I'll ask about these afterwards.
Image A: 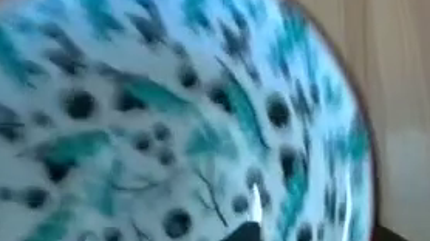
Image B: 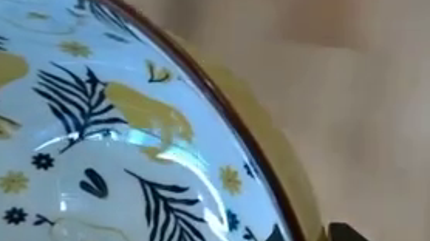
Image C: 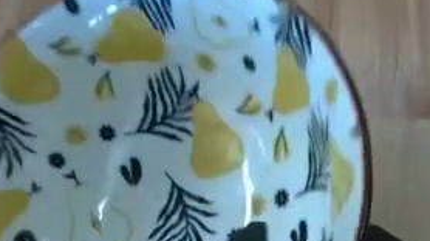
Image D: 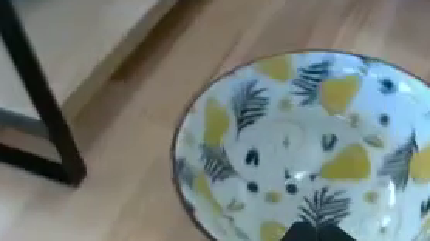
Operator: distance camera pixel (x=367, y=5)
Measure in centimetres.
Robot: 35.7
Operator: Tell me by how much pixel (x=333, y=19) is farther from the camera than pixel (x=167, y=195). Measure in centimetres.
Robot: 9.5
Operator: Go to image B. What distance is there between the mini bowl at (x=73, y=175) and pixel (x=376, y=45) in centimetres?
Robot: 14.0
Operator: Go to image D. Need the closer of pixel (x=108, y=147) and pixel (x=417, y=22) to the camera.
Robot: pixel (x=108, y=147)
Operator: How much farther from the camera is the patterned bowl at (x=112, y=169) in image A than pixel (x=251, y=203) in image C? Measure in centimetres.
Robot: 2.1
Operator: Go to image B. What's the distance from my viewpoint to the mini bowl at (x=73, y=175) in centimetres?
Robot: 13.7
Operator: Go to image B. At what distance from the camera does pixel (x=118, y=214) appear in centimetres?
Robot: 13.2
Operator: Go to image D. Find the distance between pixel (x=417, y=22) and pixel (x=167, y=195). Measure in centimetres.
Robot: 21.2
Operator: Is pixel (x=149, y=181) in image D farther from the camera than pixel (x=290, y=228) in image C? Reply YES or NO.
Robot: YES
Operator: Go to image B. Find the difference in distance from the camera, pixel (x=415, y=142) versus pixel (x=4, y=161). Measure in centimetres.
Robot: 5.7
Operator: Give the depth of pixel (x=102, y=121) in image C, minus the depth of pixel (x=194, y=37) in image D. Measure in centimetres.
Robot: -21.6
